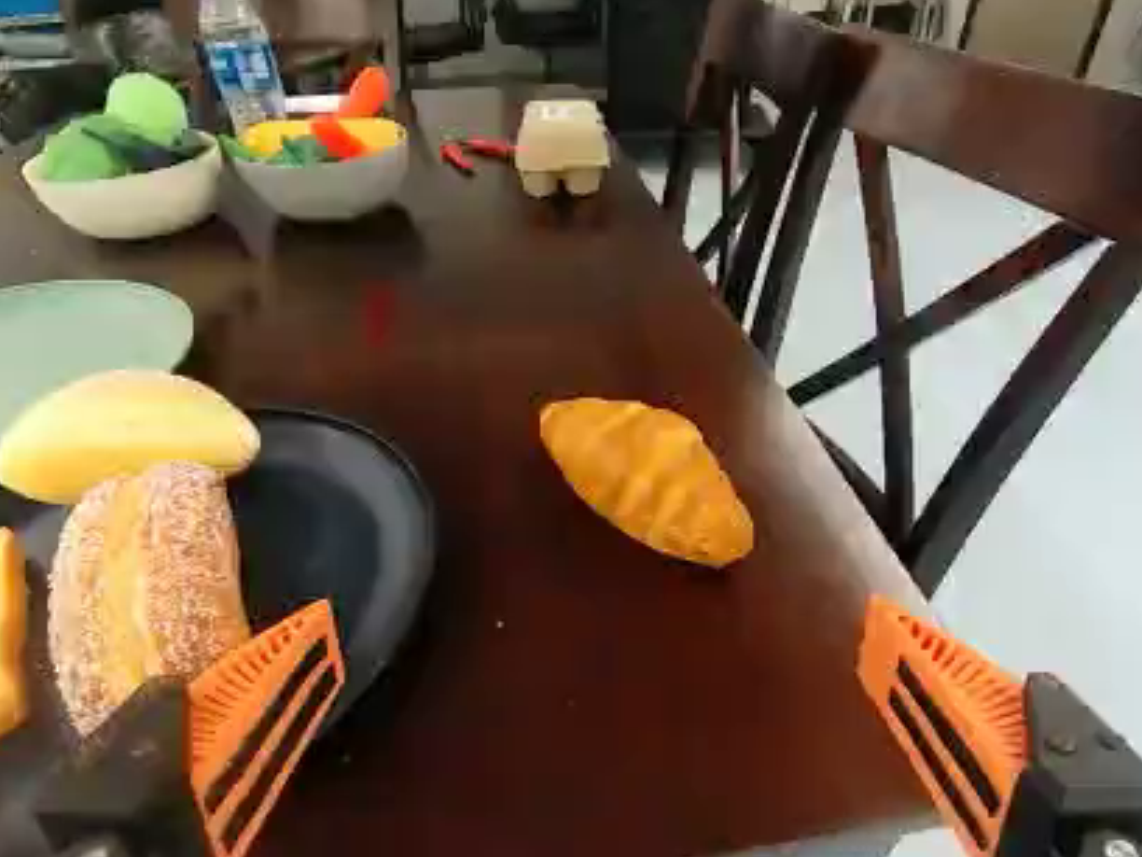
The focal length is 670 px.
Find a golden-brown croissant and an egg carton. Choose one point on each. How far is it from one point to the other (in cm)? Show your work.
Golden-brown croissant: pixel (647, 483), depth ~ 31.7 cm
Egg carton: pixel (558, 141), depth ~ 68.0 cm
Offset across the image ~ 35.2 cm
Depth offset = 68.0 - 31.7 = 36.3 cm
Distance = sqrt(offset across the image**2 + depth offset**2) = sqrt(35.2**2 + 36.3**2) = 50.6 cm
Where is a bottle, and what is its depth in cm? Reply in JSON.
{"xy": [242, 60], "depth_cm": 67.0}
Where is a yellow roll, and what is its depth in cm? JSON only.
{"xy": [130, 435], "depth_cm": 32.0}
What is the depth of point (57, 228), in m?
0.663
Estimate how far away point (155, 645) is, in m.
0.228
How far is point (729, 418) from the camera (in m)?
0.413
